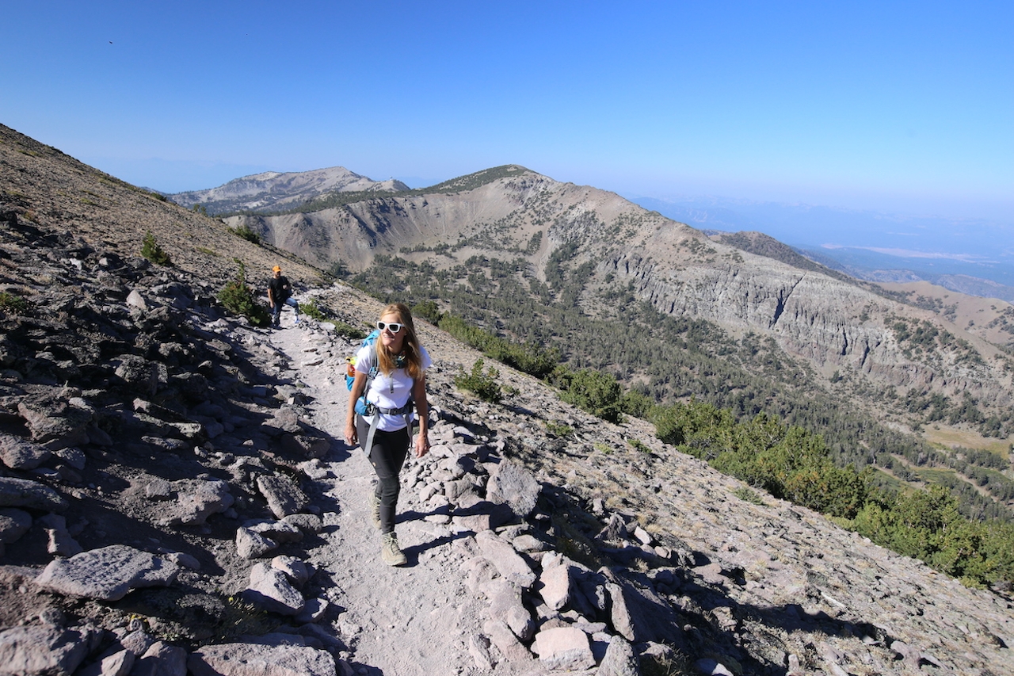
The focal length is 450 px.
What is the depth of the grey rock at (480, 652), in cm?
421.5
